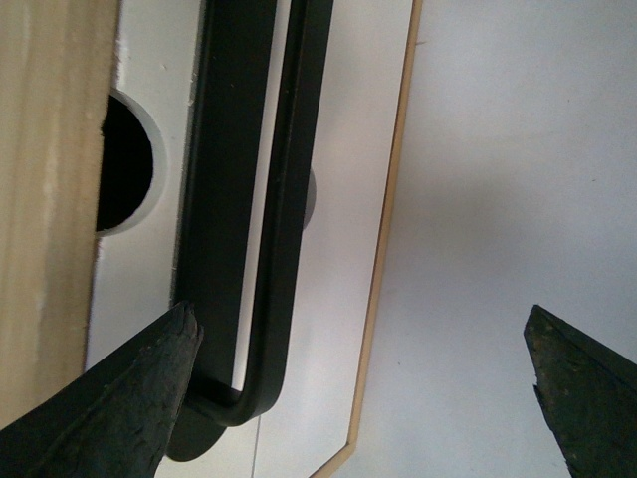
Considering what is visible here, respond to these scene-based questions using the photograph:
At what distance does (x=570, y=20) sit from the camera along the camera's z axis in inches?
8.50

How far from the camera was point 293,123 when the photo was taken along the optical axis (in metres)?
0.111

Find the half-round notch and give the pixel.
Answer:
[124,164]

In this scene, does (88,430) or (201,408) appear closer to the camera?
(88,430)

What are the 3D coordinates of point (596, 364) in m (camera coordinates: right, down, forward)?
(0.055, 0.024, 0.077)

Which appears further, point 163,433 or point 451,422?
point 451,422

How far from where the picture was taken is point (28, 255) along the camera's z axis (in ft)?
0.317

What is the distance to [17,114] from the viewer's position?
9.4 cm

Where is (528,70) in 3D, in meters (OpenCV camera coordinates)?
(0.121, -0.101, 0.227)

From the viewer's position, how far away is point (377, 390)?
0.913ft

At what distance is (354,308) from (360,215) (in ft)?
0.194

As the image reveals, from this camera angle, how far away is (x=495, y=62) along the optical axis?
0.777ft

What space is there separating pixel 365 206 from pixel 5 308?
0.184 m

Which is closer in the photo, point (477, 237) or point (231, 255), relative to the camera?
point (231, 255)

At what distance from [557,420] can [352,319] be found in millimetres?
168

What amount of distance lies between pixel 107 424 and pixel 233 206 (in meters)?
0.073

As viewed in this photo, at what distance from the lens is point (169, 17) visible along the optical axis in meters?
0.107

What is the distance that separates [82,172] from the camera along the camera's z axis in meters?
0.095
